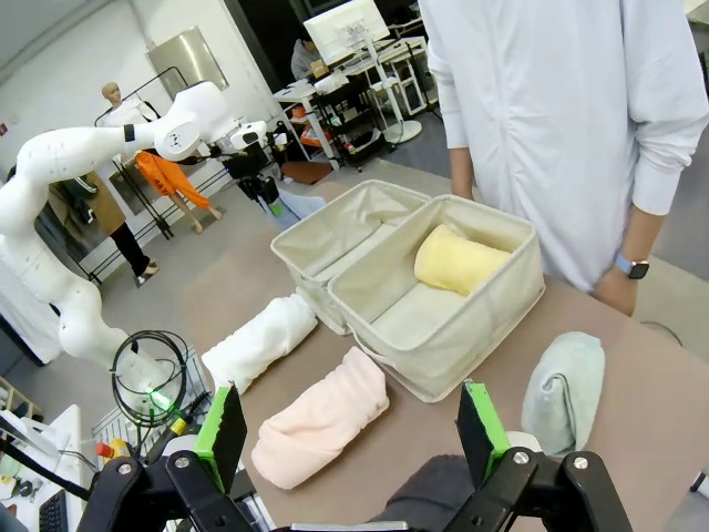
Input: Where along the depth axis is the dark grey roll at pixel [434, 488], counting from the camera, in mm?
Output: 407mm
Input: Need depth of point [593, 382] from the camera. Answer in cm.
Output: 43.4cm
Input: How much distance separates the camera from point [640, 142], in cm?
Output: 46.1cm
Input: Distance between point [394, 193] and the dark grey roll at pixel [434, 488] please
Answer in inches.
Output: 24.0in
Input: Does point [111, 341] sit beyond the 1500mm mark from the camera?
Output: No
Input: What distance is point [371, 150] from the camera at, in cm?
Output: 333.5cm
